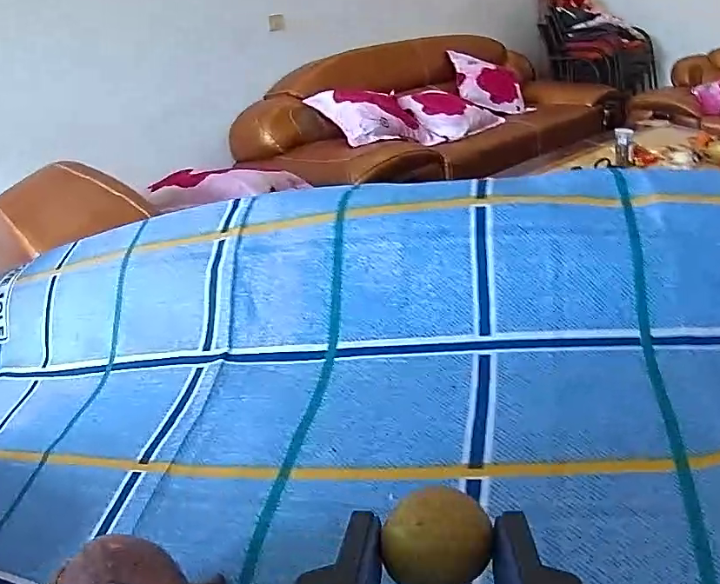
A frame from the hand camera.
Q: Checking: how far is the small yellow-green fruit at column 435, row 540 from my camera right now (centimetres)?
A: 9.9 centimetres
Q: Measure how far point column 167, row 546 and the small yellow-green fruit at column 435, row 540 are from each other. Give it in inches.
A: 5.3 inches
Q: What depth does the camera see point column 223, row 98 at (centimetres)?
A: 241.4 centimetres
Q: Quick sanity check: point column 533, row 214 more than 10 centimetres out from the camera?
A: Yes
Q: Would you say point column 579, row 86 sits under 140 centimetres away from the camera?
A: No
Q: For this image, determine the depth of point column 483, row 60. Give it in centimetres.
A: 300.3 centimetres
